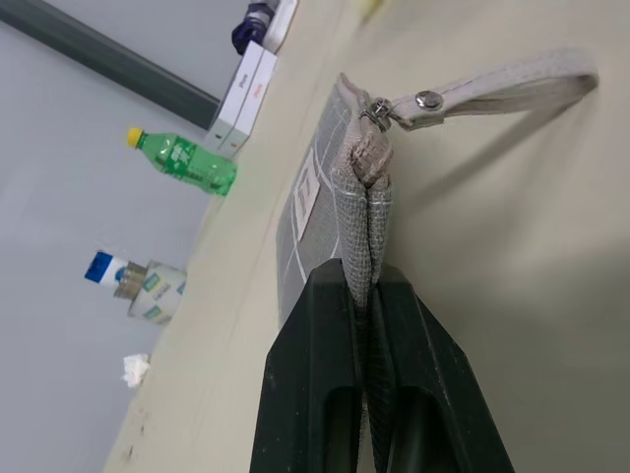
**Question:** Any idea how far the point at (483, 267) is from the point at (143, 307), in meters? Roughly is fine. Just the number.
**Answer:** 0.54

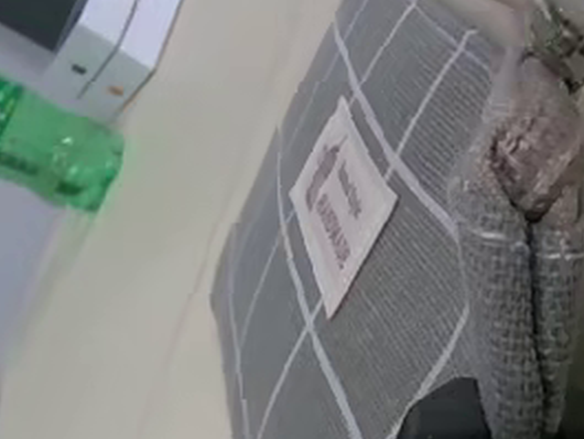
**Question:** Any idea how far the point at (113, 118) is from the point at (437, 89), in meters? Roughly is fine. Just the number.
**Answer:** 0.52

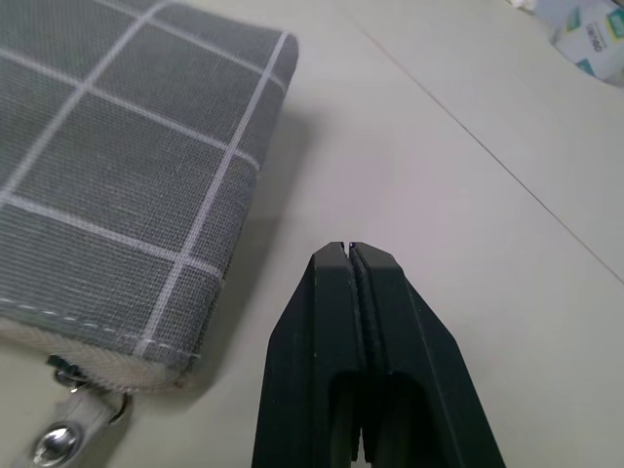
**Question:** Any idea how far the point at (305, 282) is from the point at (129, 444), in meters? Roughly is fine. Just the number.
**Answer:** 0.06

